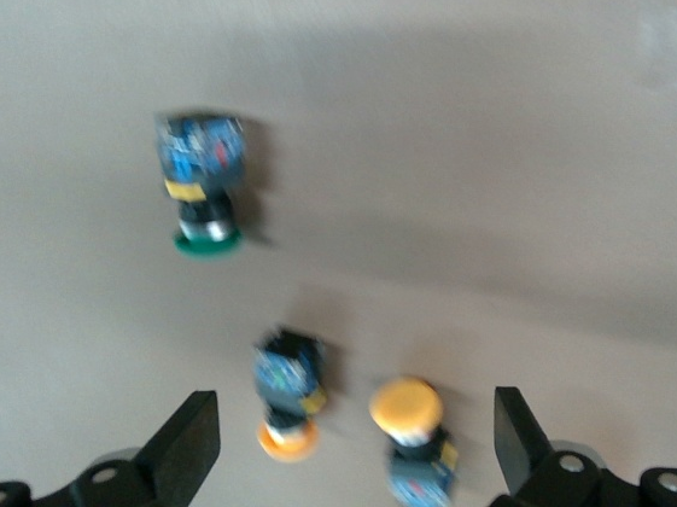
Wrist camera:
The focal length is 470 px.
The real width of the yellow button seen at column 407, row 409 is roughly 41 millimeters.
